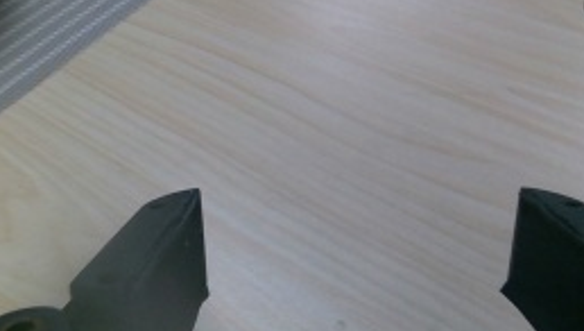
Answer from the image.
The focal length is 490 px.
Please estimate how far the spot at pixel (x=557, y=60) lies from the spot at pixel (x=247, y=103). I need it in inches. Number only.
6.3
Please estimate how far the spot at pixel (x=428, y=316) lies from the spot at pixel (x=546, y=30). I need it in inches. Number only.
7.0
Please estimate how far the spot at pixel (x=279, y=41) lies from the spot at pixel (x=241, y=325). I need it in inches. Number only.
6.2
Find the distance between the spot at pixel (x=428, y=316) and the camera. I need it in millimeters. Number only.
171
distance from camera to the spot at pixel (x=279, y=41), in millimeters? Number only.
271
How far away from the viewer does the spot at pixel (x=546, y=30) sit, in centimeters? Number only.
26.1
